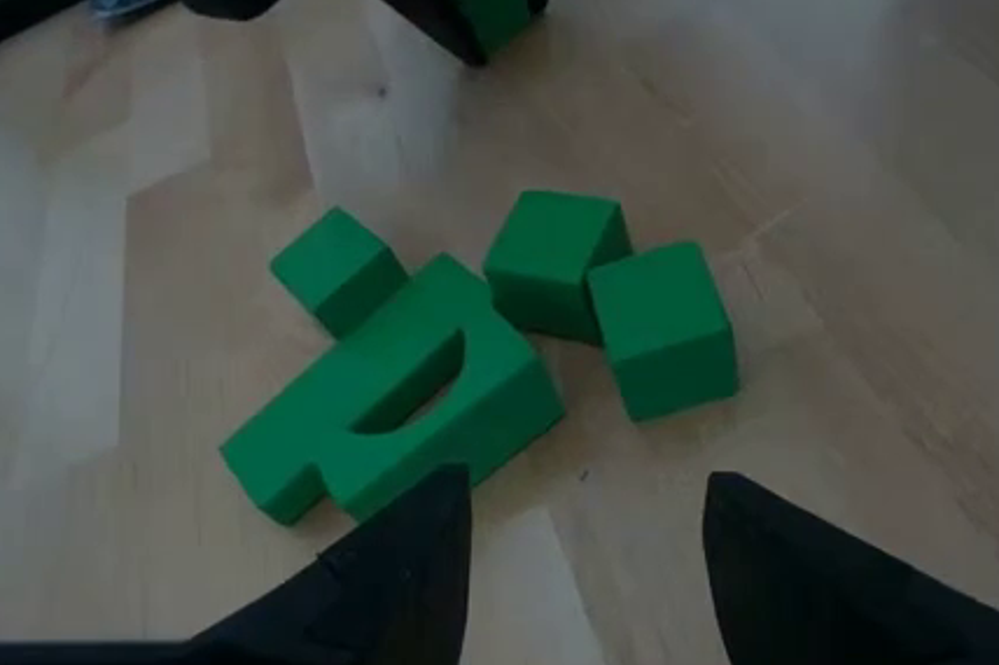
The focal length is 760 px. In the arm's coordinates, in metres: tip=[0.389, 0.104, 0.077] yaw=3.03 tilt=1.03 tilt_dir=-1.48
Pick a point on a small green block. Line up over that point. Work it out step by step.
Small green block: at (339, 271)
Spot straight below the gripper: (672, 652)
Gap right in the picture ≈ -0.079 m
Gap up in the picture ≈ 0.106 m
Picture right, in the arm's axes = (cos(yaw), sin(yaw)) = (cos(3.03), sin(3.03)) = (-0.994, 0.111)
Picture up, in the arm's axes = (-sin(yaw), cos(yaw)) = (-0.111, -0.994)
Move = gap right × picture right + gap up × picture up = -0.079 × (-0.994, 0.111) + 0.106 × (-0.111, -0.994) = (0.067, -0.114) m
Target = tip + move = (0.389, 0.104) + (0.067, -0.114) = (0.456, -0.010) m
Distance to move = √(0.067² + (-0.114)²) = 0.132 m
Lined up before the move (within 0.02 m)? 0.132 ≥ 0.02, so no
